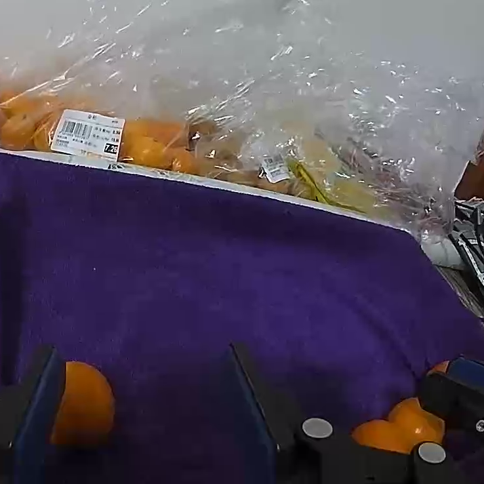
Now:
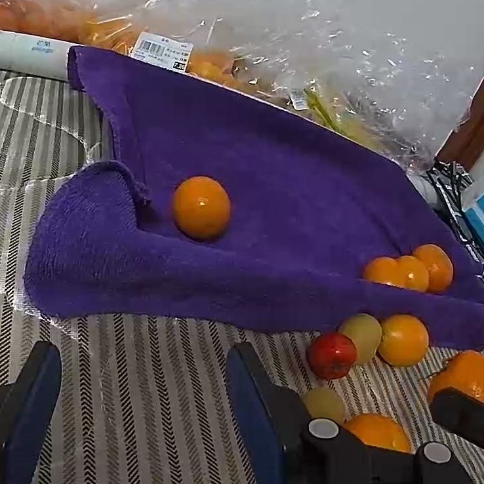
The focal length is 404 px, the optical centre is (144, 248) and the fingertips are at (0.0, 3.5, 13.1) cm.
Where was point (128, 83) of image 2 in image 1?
[12, 202]
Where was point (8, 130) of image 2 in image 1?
out of view
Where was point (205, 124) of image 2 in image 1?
[132, 234]
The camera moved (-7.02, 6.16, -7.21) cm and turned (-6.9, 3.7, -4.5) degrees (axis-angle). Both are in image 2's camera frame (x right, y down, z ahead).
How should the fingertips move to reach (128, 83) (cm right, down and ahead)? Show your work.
Match in image 1: (12, 202)
Lens distortion: large, but it mostly cancels out here
With the camera's turn undone = (12, 202) rotated by (6.9, -3.7, 4.5) degrees = (-15, 138)
Shift in x = -15 - 128 = -143 px
Pixels from centre = -15 - 144 = -159 px
Depth = (focal length · move right - pixels from centre · move ahead) / shift = (404 · (-7.02) - (-159) · (-7.21)) / (-143) = (-2836.08 - 1146.39) / (-143) = -3982.47 / (-143) = 27.8 cm
Right of the camera ≈ -1.1 cm
Down from the camera ≈ -12.1 cm
Offset = (right, down, depth) - fingertips = (-1.1, -12.1, 27.8) - (0.0, 3.5, 13.1) = (-1.1, -15.6, 14.7) cm
Between the fingers? no
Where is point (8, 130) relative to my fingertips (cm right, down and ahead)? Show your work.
Match in image 1: out of view, so can't triangulate
Depth ≈ 24.2 cm
Right of the camera ≈ -8.7 cm
Down from the camera ≈ -7.6 cm
Offset = (right, down, depth) - fingertips = (-8.7, -7.6, 24.2) - (0.0, 3.5, 13.1) = (-8.7, -11.1, 11.1) cm
Between the fingers? no
